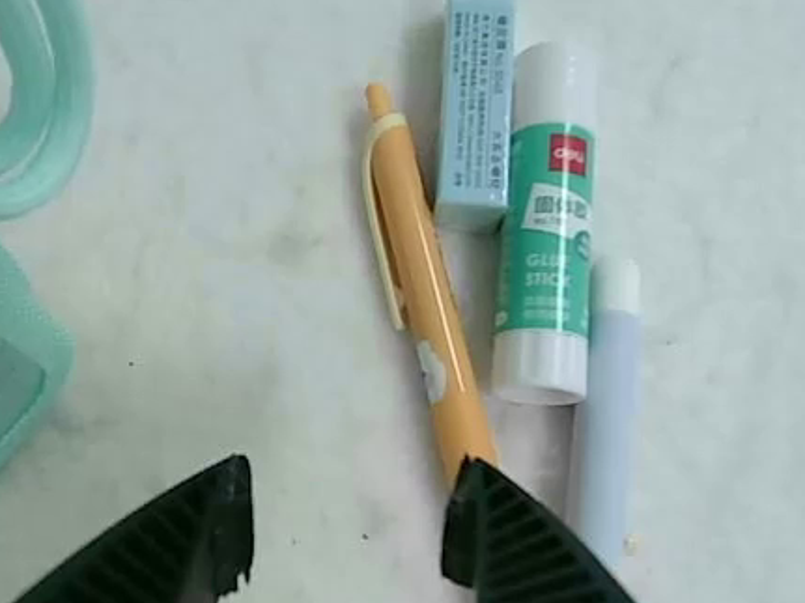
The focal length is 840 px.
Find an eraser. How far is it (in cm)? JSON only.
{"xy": [477, 96], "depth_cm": 19.1}
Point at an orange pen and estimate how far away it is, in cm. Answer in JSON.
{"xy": [426, 327], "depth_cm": 18.6}
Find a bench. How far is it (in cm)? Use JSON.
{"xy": [240, 148], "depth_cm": 20.3}
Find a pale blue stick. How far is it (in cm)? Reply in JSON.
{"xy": [606, 411], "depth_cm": 18.0}
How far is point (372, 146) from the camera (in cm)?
19.8
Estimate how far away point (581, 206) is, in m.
0.18
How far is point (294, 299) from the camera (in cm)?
19.5
